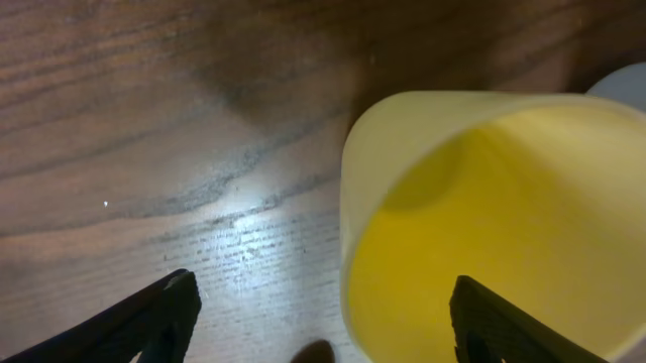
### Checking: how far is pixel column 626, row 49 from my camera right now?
Approx. 132 millimeters.

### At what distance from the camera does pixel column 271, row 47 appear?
Approx. 126 millimeters.

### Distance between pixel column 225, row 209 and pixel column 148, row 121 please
Approx. 49 millimeters.

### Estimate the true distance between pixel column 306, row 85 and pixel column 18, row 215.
Approx. 144 millimeters.

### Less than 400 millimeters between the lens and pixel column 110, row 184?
Yes.

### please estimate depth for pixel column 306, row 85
Approx. 132 millimeters.

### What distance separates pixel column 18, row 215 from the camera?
Approx. 148 millimeters.

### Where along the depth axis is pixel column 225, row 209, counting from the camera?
Approx. 152 millimeters.

